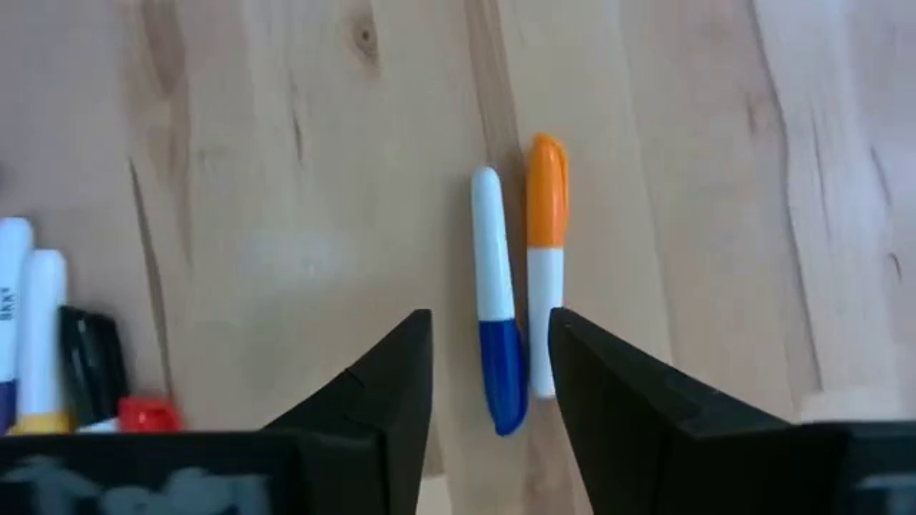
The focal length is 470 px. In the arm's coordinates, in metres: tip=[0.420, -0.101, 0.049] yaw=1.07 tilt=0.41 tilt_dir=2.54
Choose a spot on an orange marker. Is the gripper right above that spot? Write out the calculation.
Orange marker: at (544, 251)
Spot straight below the gripper: (480, 319)
Gap right in the image ~ 0.022 m
Gap up in the image ~ 0.023 m
Image right, in the arm's axes = (cos(yaw), sin(yaw)) = (cos(1.07), sin(1.07)) = (0.480, 0.877)
Image up, in the arm's axes = (-sin(yaw), cos(yaw)) = (-0.877, 0.480)
Move = gap right * image right + gap up * image up = 0.022 * (0.480, 0.877) + 0.023 * (-0.877, 0.480) = (-0.010, 0.030) m
New position = tip + move = (0.420, -0.101) + (-0.010, 0.030) = (0.410, -0.071) m
Length of the move = sqrt((-0.010)**2 + 0.030**2) = 0.032 m
Lined up (within 0.02 m)? 0.032 >= 0.02, so no
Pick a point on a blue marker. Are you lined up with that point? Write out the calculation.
Blue marker: at (493, 336)
Spot straight below the gripper: (480, 319)
Gap right in the image ~ 0.004 m
Gap up in the image ~ -0.006 m
Image right, in the arm's axes = (cos(yaw), sin(yaw)) = (cos(1.07), sin(1.07)) = (0.480, 0.877)
Image up, in the arm's axes = (-sin(yaw), cos(yaw)) = (-0.877, 0.480)
Move = gap right * image right + gap up * image up = 0.004 * (0.480, 0.877) + (-0.006) * (-0.877, 0.480) = (0.007, 0.001) m
New position = tip + move = (0.420, -0.101) + (0.007, 0.001) = (0.427, -0.100) m
Length of the move = sqrt(0.007**2 + 0.001**2) = 0.007 m
Lined up (within 0.02 m)? 0.007 < 0.02, so yes
